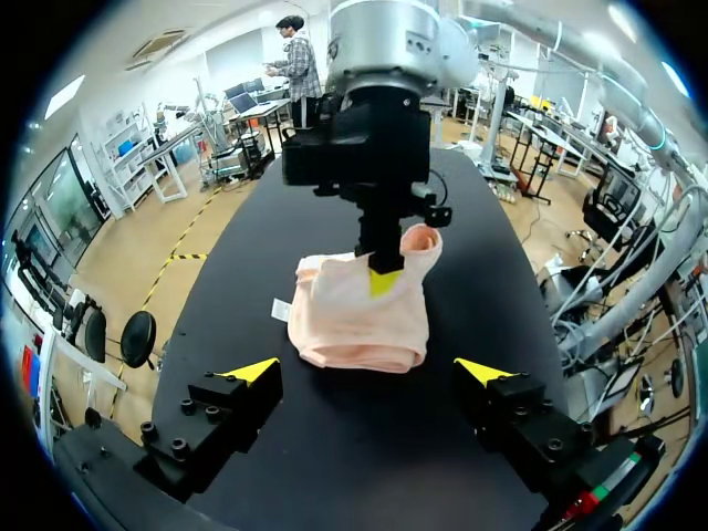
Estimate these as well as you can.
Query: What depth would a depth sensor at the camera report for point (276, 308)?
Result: ~0.32 meters
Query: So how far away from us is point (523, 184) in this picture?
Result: ~1.81 meters
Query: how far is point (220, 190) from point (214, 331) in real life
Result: ~2.38 meters
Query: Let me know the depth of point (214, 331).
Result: ~0.33 meters
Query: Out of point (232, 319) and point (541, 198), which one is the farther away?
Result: point (541, 198)
